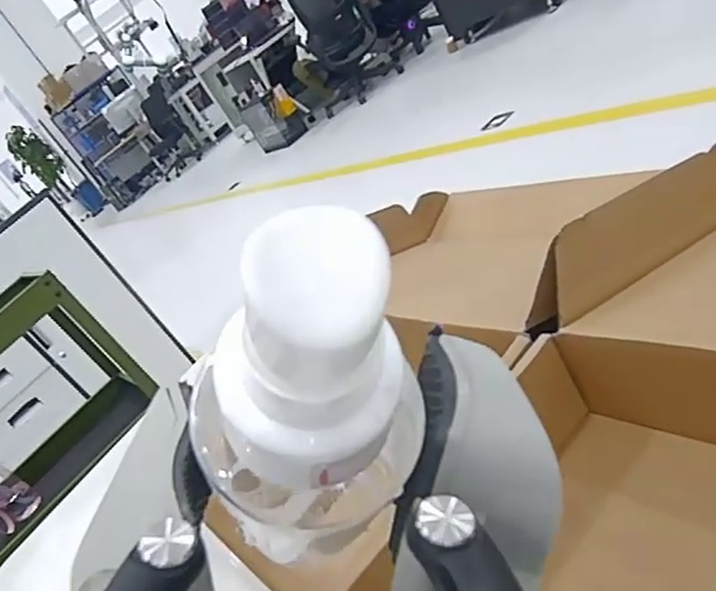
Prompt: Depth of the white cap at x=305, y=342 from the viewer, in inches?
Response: 2.9 in.

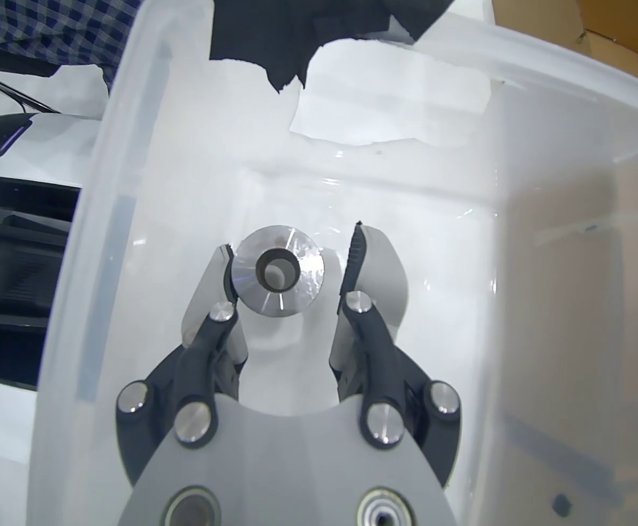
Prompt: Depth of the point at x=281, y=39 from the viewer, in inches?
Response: 2.8 in.

